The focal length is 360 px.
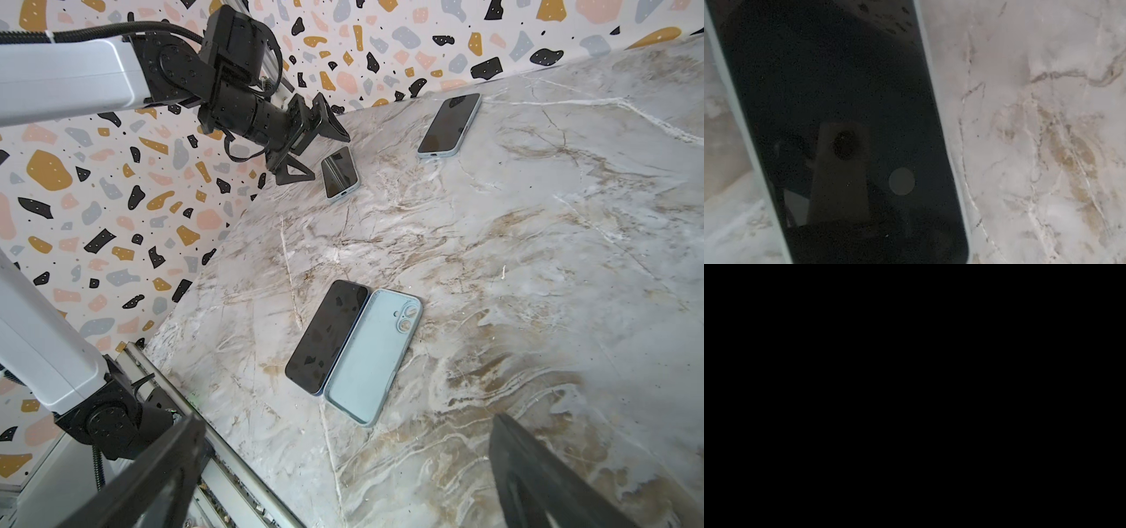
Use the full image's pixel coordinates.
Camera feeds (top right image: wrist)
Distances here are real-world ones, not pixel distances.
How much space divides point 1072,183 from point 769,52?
14.5 centimetres

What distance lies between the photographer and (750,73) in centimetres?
14.4

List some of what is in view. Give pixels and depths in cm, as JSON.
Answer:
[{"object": "cased phone", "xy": [827, 103], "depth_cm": 14.8}]

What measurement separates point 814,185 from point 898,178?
31 millimetres

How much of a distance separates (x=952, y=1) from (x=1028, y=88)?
51mm

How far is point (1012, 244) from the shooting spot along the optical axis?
0.558 feet

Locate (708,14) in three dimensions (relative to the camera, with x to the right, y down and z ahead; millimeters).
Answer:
(-66, -35, 143)

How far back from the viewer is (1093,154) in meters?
0.181

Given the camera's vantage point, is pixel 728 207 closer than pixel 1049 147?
Yes

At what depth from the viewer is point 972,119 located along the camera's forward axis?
6.70 inches

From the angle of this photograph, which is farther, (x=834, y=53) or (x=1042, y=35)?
(x=1042, y=35)

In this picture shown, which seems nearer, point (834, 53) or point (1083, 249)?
point (834, 53)

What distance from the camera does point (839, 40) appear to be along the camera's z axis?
15.0 centimetres

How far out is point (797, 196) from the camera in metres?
0.145

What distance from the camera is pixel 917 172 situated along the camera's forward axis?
153 mm

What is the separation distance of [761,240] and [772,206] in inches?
0.73

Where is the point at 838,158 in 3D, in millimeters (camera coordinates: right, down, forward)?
(-28, 11, 148)

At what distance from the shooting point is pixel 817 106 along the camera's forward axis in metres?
0.147
